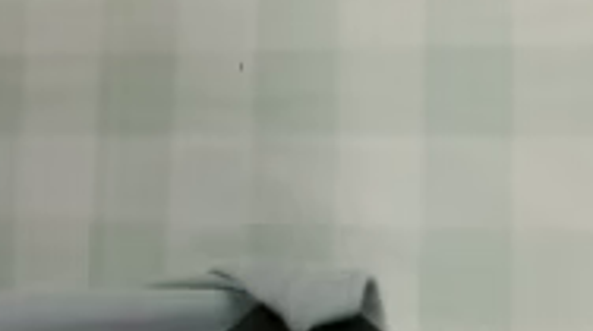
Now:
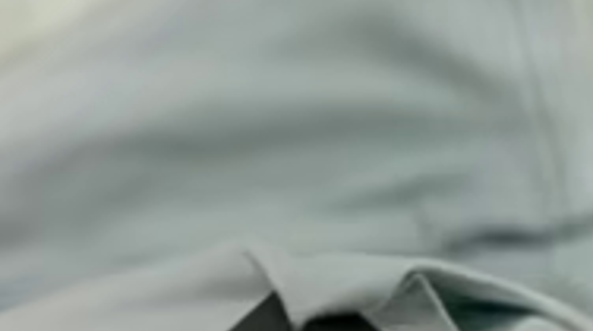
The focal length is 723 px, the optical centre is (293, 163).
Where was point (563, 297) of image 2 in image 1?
out of view
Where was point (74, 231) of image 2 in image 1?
out of view
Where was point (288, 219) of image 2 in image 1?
out of view
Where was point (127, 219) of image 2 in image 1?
out of view
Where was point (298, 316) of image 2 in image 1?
moved
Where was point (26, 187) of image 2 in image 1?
out of view
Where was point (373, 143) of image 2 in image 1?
out of view
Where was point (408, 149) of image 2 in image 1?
out of view
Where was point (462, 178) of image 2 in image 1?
out of view
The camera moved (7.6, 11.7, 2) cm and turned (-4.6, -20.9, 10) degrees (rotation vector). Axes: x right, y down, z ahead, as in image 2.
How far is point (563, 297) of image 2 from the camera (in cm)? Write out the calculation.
Match in image 1: out of view, so can't triangulate
Depth ≈ 25.6 cm
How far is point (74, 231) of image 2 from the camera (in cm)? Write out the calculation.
Match in image 1: out of view, so can't triangulate
Depth ≈ 35.3 cm
